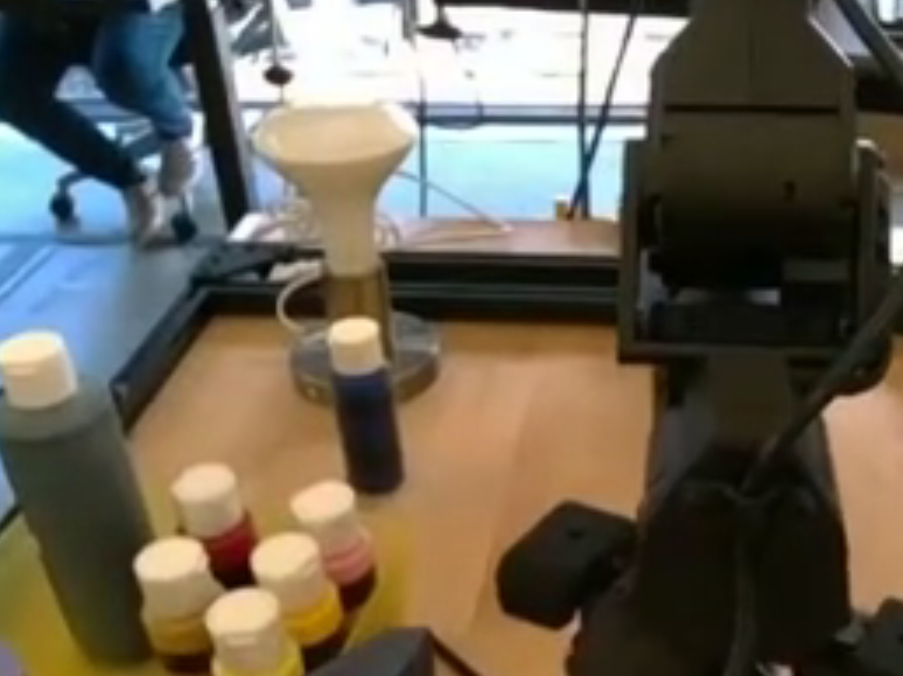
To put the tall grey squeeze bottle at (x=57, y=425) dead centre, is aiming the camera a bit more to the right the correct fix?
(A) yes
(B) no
(B) no

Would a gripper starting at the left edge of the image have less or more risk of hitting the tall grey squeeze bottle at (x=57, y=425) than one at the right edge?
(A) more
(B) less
(A) more

